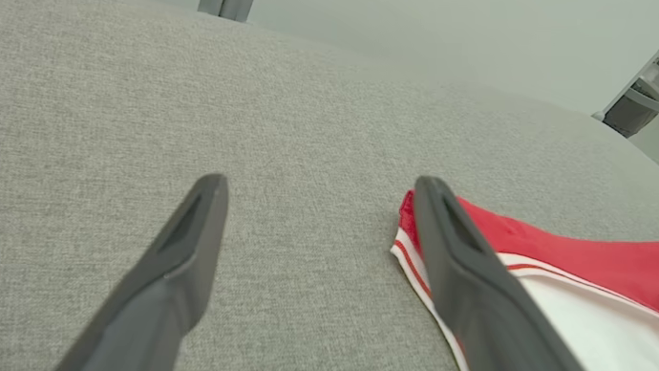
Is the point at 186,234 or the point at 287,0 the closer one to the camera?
the point at 186,234

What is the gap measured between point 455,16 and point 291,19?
0.300m

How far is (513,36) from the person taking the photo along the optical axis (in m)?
0.899

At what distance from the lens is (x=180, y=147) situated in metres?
0.236

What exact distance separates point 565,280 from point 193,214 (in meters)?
0.258

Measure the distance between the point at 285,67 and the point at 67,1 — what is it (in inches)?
6.23

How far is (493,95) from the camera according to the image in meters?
0.527

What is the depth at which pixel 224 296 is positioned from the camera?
19.0 centimetres

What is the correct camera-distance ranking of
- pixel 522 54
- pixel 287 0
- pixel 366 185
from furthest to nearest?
pixel 522 54 > pixel 287 0 > pixel 366 185

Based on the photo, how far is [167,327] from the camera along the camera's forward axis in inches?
2.84

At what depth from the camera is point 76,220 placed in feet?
0.602

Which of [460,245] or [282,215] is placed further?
[282,215]

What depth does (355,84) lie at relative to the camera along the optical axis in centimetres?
37.9

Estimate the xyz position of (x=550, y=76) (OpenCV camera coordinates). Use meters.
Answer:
(0.479, -0.238, 1.016)

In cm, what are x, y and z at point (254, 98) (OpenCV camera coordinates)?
(-4.8, -5.6, 29.7)

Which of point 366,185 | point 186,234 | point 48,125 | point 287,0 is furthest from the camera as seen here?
point 287,0

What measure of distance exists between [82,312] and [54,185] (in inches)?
2.37

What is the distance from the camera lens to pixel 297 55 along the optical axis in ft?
1.256

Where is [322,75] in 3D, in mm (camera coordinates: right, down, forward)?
(-6, -89, 369)

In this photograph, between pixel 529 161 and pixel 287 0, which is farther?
pixel 287 0

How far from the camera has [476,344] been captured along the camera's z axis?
7.9 cm

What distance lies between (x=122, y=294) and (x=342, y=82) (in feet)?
1.049

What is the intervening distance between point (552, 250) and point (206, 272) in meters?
0.287
